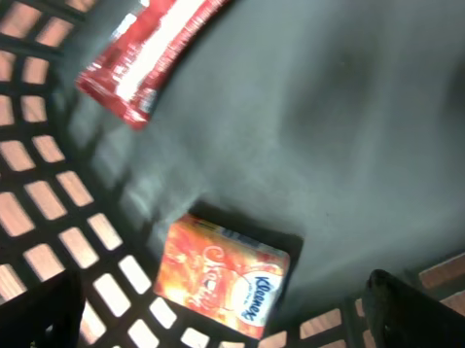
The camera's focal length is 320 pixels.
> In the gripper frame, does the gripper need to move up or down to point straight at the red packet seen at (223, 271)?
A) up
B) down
B
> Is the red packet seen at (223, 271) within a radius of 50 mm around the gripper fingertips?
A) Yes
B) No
B
